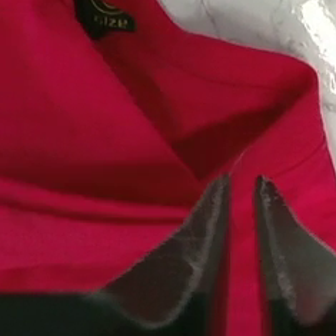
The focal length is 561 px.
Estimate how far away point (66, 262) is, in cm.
20.8
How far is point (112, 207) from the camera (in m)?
0.201
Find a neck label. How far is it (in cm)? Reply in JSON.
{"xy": [105, 14], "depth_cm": 18.6}
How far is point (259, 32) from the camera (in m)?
0.192
